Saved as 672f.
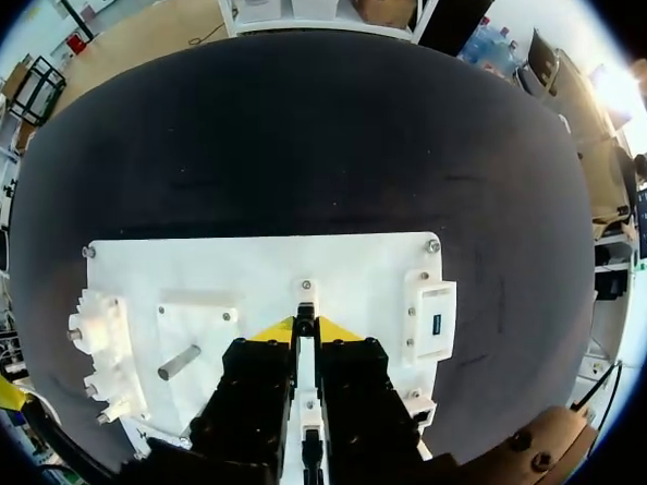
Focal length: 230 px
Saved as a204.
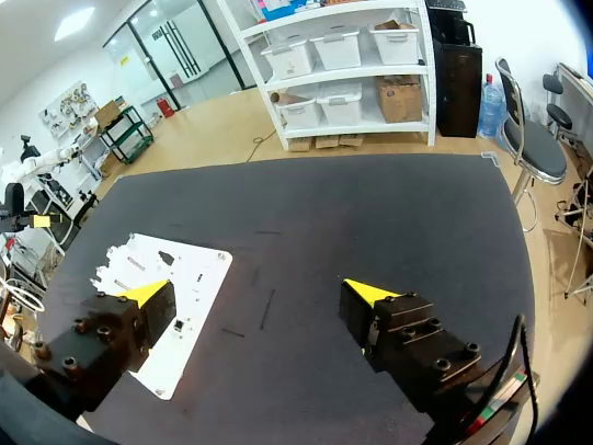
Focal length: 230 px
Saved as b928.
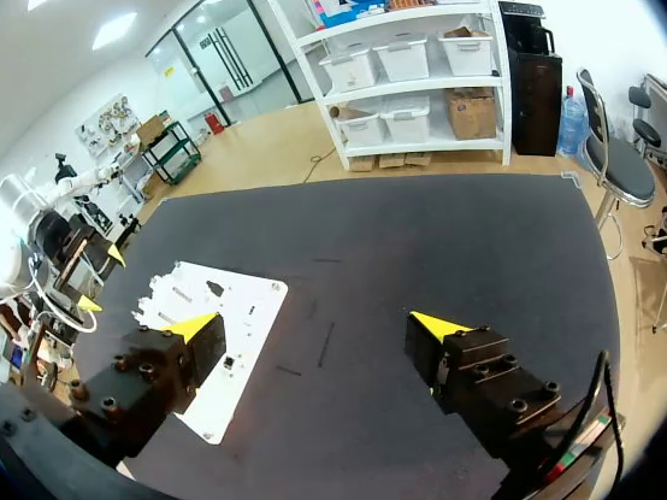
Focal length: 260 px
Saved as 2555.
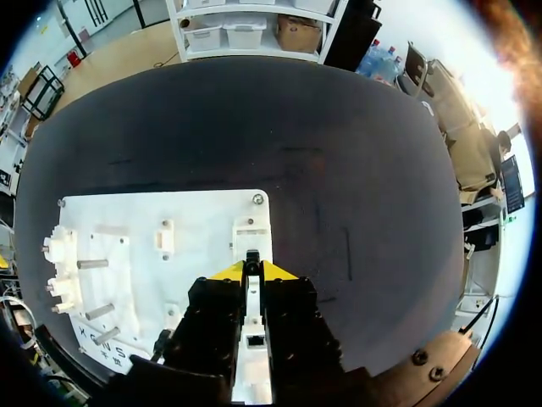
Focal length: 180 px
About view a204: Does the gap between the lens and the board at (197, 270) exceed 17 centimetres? yep
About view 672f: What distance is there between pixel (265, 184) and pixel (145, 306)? roughly 12.7 centimetres
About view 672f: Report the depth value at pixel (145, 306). roughly 12.7 centimetres
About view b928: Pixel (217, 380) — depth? roughly 29.2 centimetres
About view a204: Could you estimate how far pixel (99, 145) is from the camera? roughly 258.8 centimetres
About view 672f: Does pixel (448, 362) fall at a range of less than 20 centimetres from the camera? yep
